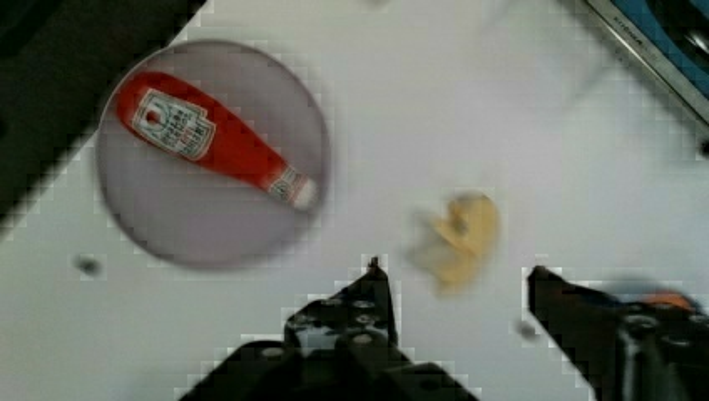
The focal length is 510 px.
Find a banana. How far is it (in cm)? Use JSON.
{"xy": [460, 239], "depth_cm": 56.6}
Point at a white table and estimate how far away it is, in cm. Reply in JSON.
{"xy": [535, 126], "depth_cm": 57.1}
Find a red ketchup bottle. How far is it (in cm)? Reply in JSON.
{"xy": [213, 151], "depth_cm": 52.2}
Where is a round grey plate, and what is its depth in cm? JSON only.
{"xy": [159, 226], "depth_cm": 55.9}
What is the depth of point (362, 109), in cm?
56.4
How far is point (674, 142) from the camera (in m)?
0.576
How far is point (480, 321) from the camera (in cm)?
56.4
